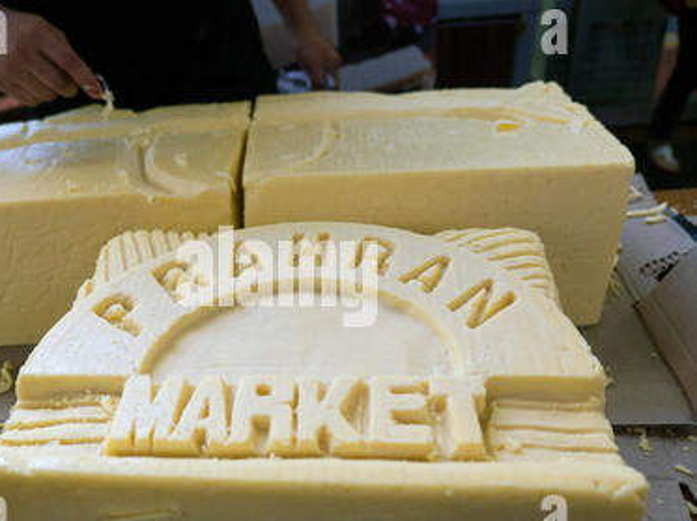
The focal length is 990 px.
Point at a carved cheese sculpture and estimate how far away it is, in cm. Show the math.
Position in the image: (314, 408)
Endpoints: (12, 413), (600, 402)
Span in the image = √((600 − 12)² + (413 − 402)²) = 588 px
Physical span ≈ 33.0 cm
Depth = focal length × physical span ÷ span in the image = 990 × 33.0 ÷ 588 = 55.6 cm
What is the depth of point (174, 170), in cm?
74.4
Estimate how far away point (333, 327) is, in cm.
60.9
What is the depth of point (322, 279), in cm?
63.8
